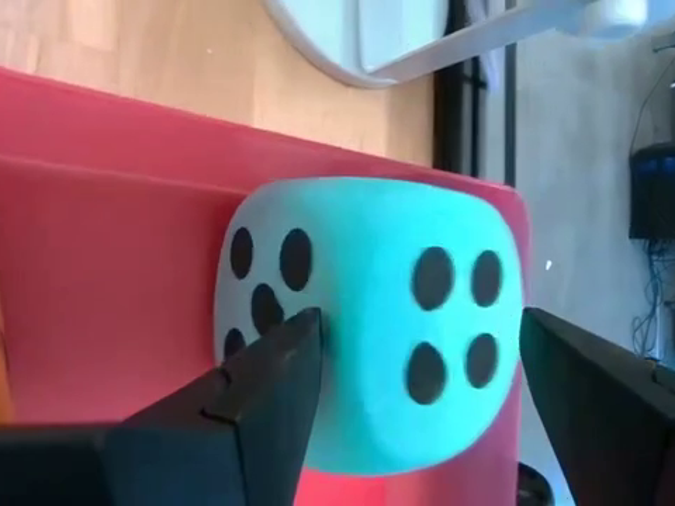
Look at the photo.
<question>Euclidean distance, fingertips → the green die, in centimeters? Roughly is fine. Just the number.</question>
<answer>1</answer>
